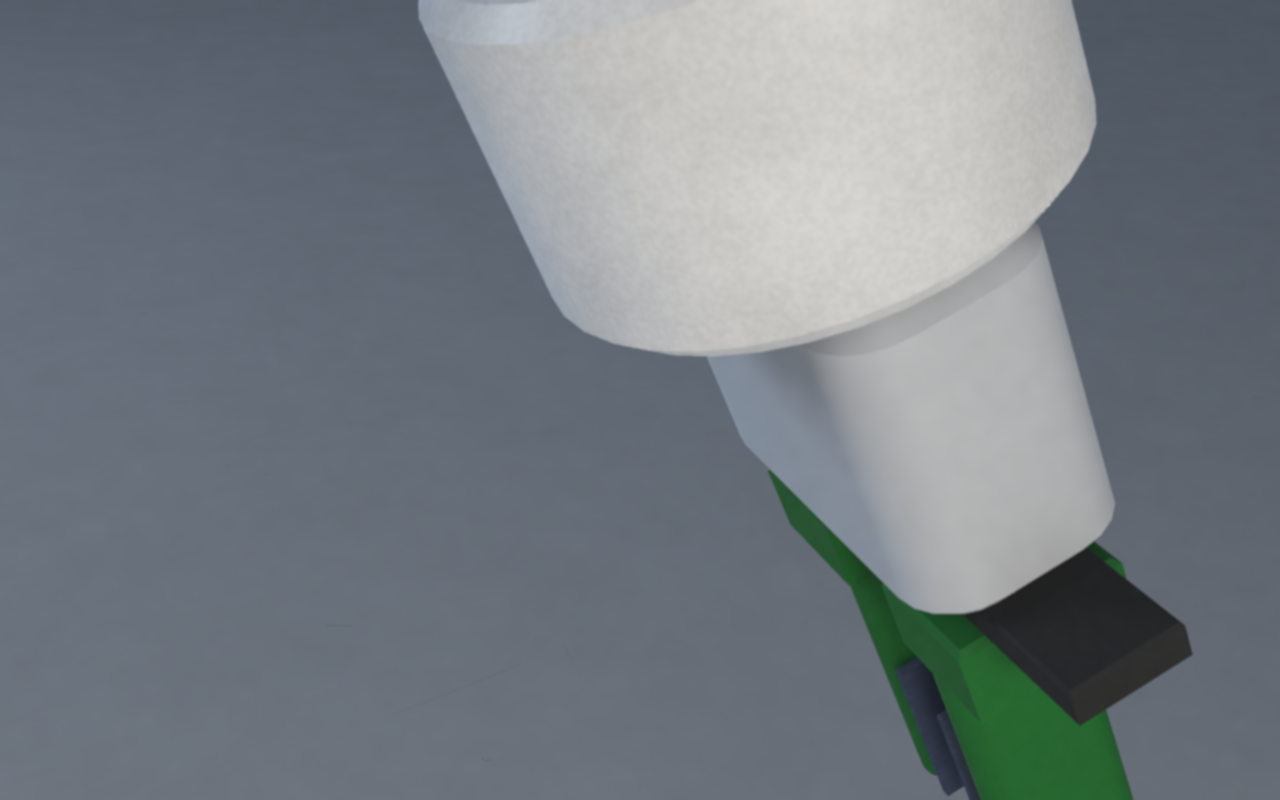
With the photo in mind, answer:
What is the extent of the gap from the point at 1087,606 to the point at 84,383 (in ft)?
3.425

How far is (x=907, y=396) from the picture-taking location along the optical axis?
7.06 inches

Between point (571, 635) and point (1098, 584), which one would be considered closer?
point (1098, 584)

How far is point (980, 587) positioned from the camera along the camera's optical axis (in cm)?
19.5

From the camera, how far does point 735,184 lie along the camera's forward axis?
0.163 m

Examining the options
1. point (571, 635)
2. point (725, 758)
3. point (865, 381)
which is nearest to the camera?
point (865, 381)

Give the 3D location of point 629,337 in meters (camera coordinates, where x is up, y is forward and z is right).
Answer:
(0.007, 0.183, -0.001)

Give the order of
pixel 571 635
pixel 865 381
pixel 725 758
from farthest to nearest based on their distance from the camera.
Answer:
pixel 571 635, pixel 725 758, pixel 865 381

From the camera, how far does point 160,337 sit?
1.224 metres

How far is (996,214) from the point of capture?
0.560ft

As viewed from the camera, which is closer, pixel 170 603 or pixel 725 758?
pixel 725 758

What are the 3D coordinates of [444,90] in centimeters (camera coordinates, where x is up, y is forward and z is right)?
(41.3, 211.4, -26.1)

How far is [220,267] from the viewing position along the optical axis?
1.390 metres

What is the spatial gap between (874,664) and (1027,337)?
63.6cm

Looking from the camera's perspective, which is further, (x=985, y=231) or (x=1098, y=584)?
(x=1098, y=584)

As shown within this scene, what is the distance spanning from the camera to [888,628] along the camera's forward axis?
0.816ft

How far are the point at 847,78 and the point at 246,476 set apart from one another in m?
0.882

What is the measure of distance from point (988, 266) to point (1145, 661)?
0.051m

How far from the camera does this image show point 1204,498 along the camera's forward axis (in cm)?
98.1

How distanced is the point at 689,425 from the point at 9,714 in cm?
48.5

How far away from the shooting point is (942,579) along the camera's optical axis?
0.195 meters

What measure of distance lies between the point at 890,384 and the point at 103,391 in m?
1.027

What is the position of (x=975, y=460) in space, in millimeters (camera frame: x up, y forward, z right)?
(-7, 186, 39)
